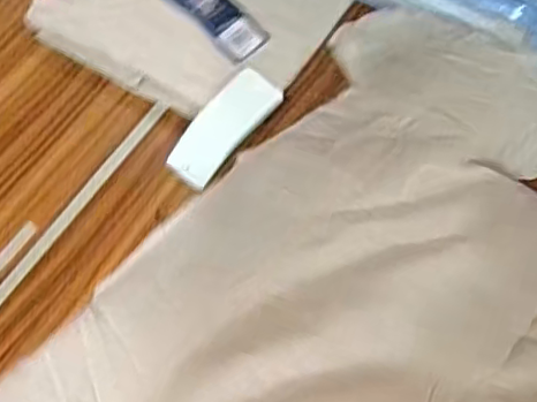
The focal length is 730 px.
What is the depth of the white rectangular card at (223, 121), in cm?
67.1
